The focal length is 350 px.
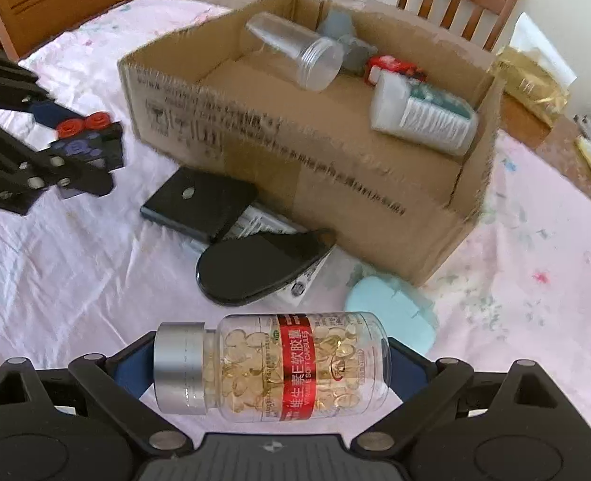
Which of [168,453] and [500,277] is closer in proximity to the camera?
[168,453]

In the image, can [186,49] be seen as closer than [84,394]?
No

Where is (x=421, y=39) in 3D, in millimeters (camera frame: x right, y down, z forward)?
(134, -211, 309)

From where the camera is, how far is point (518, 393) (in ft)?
0.23

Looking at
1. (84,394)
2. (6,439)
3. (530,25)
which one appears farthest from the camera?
(530,25)

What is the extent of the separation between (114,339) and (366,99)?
0.29m

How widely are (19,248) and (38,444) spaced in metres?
0.22

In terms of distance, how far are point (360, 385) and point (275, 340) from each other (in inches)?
1.30

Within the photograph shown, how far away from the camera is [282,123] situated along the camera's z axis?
0.18 metres

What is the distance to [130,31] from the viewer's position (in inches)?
14.56

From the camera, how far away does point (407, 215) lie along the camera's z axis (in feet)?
0.58

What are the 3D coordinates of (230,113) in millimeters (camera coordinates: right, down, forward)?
(-36, -72, 188)

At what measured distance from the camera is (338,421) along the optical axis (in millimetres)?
172

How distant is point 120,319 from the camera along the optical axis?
7.33 inches

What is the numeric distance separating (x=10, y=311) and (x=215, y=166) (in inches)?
6.90

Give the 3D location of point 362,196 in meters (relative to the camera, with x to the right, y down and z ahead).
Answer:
(0.036, -0.024, 0.184)

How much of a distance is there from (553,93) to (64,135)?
0.57 meters

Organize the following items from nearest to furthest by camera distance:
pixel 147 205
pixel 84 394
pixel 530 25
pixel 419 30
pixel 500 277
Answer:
1. pixel 84 394
2. pixel 147 205
3. pixel 500 277
4. pixel 530 25
5. pixel 419 30

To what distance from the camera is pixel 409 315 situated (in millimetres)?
192

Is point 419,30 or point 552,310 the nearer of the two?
point 552,310

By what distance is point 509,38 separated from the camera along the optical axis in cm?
90.0

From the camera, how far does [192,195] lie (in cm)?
22.1

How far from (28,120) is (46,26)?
0.31m
